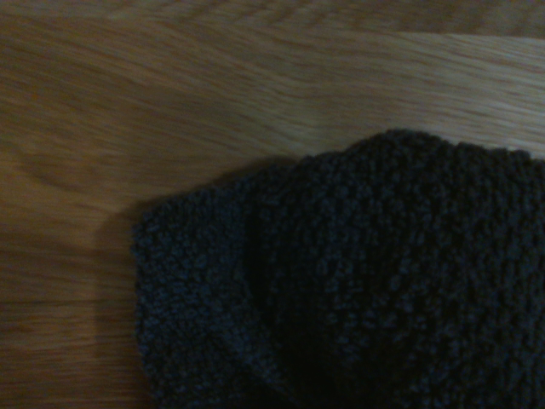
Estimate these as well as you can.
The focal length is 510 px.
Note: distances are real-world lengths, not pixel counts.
- direct distance the spot at pixel (216, 187)–the spot at pixel (266, 90): 39 mm.
- direct distance the spot at pixel (529, 53)–the spot at pixel (43, 91): 175 mm.
- direct distance the spot at pixel (382, 32)–the spot at pixel (263, 101): 51 mm.
- measured depth of the spot at pixel (446, 29): 193 mm.
- viewer distance to the spot at pixel (382, 32): 190 mm.
